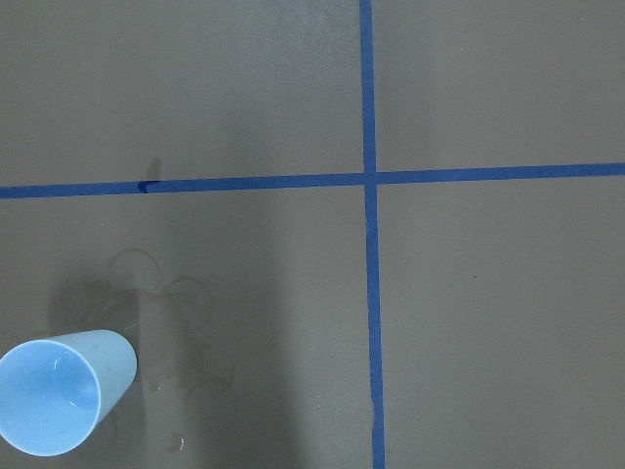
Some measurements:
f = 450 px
Q: Estimate the camera's range to point [105, 247]. In millimetres, please.
A: 377mm
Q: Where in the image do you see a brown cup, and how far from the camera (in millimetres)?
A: not in the image
Q: Locate a light-blue cup and estimate the distance from the camera (millimetres).
A: [60, 405], 348mm
